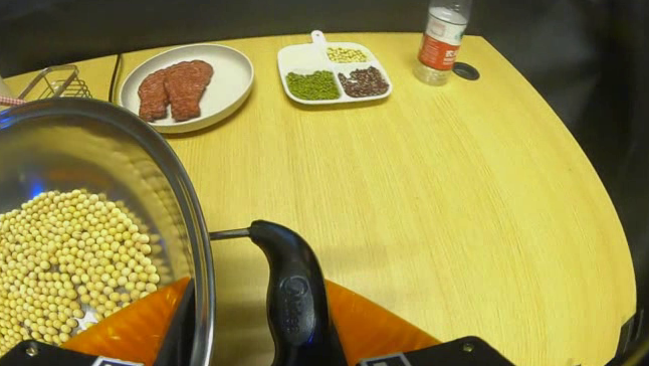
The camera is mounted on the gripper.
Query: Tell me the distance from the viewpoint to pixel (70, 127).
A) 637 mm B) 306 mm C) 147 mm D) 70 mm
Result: C
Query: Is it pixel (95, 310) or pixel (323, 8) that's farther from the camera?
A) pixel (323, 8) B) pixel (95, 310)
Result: A
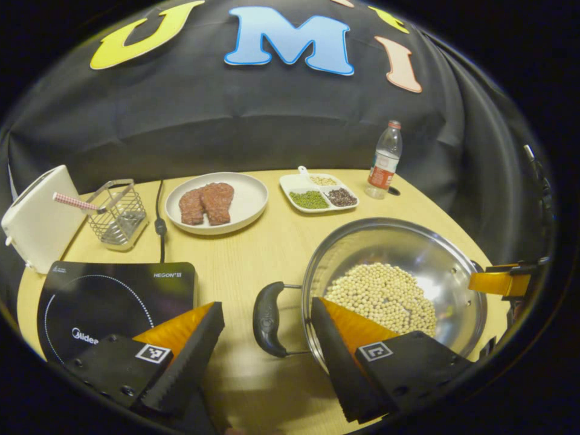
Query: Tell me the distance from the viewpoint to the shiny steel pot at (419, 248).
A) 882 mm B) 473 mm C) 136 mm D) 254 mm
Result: D
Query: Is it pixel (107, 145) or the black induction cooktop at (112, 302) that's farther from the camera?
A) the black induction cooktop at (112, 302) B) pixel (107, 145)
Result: B
